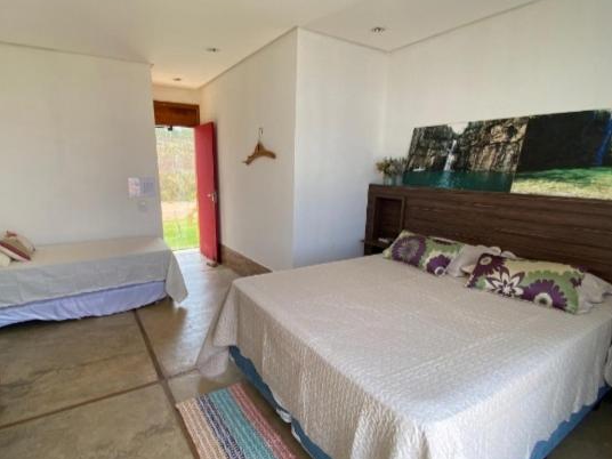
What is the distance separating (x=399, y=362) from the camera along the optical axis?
1464mm

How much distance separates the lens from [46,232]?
12.0ft

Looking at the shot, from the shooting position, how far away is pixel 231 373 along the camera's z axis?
95.8 inches

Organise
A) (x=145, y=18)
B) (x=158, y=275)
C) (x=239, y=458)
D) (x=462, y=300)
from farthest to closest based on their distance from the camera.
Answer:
(x=158, y=275)
(x=145, y=18)
(x=462, y=300)
(x=239, y=458)

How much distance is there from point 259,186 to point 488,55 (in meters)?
2.40

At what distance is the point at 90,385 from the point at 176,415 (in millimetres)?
720

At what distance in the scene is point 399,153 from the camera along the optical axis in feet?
12.0

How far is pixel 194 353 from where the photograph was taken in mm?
2670

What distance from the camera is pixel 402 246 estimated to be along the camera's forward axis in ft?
9.83

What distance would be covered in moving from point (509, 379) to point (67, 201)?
427 cm

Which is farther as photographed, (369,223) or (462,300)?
(369,223)

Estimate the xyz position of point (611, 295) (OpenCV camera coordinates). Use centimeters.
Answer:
(185, 40, 227)

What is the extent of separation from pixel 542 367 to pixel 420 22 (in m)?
2.67

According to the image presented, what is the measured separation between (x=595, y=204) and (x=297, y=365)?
211 cm

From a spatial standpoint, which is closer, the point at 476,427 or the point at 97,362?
the point at 476,427

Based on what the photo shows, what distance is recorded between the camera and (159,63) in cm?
395

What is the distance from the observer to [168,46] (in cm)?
341

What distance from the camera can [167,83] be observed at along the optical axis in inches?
196

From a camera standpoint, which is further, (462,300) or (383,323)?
(462,300)

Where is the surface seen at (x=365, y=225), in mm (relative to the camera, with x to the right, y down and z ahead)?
(637, -39, 3875)

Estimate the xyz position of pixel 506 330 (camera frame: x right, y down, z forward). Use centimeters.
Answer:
(98, 50, 178)

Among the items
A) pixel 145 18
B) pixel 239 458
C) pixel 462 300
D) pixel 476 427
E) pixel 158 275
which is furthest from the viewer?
pixel 158 275

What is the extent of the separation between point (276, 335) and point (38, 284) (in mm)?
2439
